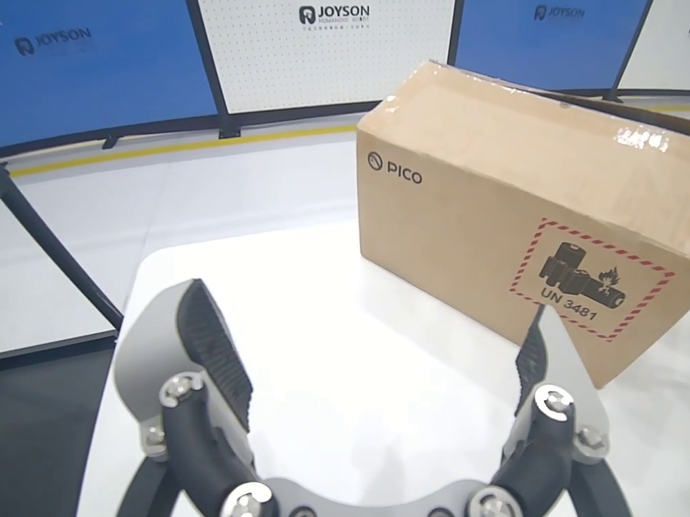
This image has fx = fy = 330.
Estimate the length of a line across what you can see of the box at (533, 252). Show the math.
Physical span ≈ 23.4 cm
Opposite edges: (513, 341), (569, 96)
Span in the image = √((569 - 513)² + (341 - 96)²) = 251 px
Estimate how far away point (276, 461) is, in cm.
27.1
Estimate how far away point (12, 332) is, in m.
1.115
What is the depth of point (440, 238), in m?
0.327
